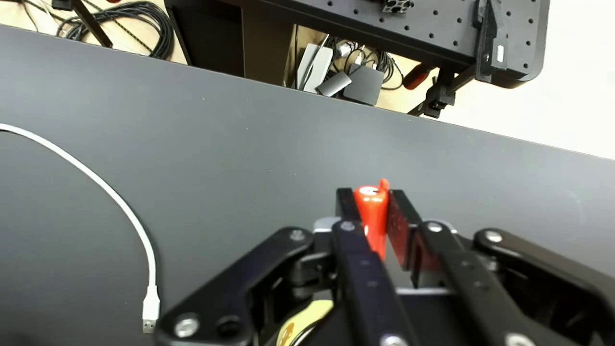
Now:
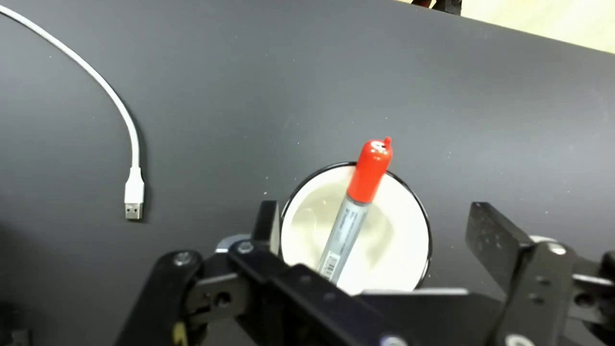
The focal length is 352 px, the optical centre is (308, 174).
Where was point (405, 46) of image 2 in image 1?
[396, 155]
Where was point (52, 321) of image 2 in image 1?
out of view
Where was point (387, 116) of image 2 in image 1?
hidden
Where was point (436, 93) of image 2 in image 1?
[424, 200]
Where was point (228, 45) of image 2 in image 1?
[235, 162]
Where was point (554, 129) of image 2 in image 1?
[532, 231]
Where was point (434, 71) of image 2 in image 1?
[423, 178]
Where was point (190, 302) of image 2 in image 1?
on the gripper
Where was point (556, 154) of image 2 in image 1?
hidden
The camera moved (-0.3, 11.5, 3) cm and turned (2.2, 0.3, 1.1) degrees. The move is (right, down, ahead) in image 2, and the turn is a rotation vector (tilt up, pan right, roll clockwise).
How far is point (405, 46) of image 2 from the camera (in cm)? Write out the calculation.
In image 1: (396, 155)
Lens distortion: small
Without the rotation = (396, 155) rotated by (-2.2, -0.3, -1.1) degrees = (394, 167)
Shift in y = 167 - 46 = 121 px
Pixels from centre = 167 - 174 = -7 px
Depth = (focal length · move down - pixels from centre · move ahead) / shift = (352 · 11.5 - (-7) · 3) / 121 = (4048 - (-21)) / 121 = 4069 / 121 = 33.6 cm
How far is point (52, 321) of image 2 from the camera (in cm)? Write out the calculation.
In image 1: out of view, so can't triangulate
Estimated depth ≈ 25.0 cm
